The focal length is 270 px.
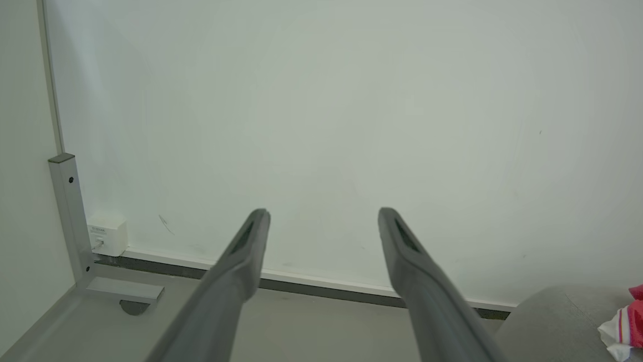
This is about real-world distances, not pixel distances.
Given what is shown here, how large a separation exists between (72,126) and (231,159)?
0.374 m

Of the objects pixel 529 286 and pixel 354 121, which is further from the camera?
pixel 529 286

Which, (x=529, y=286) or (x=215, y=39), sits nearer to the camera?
(x=215, y=39)

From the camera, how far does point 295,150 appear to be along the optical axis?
638mm

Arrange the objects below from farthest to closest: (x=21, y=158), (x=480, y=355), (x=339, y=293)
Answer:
(x=339, y=293) > (x=21, y=158) > (x=480, y=355)

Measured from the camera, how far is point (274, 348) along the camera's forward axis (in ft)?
2.030

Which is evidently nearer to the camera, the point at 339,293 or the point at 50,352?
the point at 50,352

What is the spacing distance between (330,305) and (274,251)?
0.781 ft

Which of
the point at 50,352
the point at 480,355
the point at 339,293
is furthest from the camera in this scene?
the point at 339,293

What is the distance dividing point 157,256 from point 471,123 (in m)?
0.874

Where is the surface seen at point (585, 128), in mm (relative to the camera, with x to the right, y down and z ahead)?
(631, -127, 631)

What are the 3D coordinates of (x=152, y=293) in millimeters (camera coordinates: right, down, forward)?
(-392, 261, 596)

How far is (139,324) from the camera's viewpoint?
23.55 inches

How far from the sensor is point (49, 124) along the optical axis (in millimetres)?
454

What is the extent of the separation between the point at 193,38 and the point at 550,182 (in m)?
0.906

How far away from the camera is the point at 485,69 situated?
0.583 metres

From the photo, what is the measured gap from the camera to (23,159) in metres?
0.410

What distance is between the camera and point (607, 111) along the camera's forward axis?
61.7 centimetres

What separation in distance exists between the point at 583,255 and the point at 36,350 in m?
1.412

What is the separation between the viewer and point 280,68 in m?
0.574

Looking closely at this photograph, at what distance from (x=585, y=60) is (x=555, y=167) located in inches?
9.78

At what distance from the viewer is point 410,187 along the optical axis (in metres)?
0.680

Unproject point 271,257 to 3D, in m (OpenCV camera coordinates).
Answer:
(-0.141, 0.217, 0.746)
